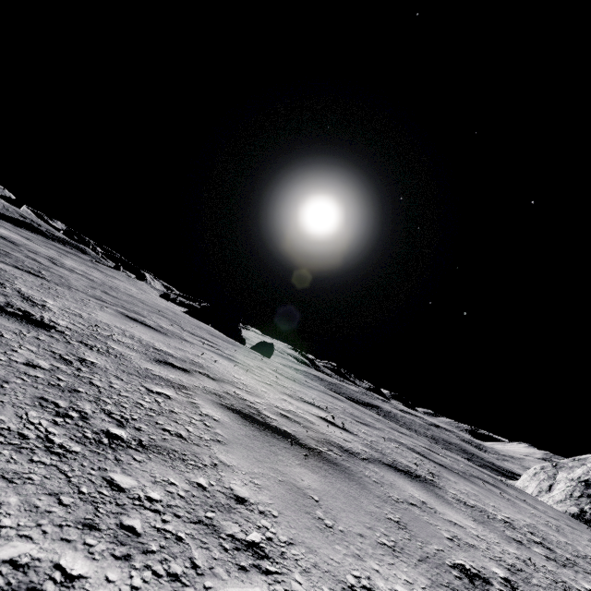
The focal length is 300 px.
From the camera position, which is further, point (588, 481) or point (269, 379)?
point (588, 481)

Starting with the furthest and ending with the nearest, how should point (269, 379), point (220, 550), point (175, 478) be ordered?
point (269, 379), point (175, 478), point (220, 550)

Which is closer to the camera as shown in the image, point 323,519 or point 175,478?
point 175,478

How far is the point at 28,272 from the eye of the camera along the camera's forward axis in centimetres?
549

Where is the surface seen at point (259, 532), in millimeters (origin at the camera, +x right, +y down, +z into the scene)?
(-134, 893, 1114)

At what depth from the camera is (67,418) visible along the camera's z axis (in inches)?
50.8

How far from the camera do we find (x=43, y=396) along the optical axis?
4.54 feet

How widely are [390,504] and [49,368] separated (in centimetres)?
230

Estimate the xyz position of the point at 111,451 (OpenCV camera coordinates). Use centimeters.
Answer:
(-75, 63, 120)

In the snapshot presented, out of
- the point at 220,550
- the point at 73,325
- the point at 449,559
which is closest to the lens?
the point at 220,550

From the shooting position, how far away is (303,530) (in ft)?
4.10

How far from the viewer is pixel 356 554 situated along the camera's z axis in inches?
49.3

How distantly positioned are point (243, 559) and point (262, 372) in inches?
229

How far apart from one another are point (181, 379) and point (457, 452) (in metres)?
66.6

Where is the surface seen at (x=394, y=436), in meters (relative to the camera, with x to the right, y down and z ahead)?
(2.11, 2.99, 6.27)

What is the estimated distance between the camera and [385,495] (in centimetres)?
213

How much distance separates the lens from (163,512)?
3.26 feet

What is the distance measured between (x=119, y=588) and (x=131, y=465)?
53 cm

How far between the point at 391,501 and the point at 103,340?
9.56ft

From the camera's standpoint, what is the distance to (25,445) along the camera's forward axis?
1016mm

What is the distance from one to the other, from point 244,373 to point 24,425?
4.04 metres

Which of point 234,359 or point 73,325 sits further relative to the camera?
point 234,359

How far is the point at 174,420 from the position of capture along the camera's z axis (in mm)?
1777
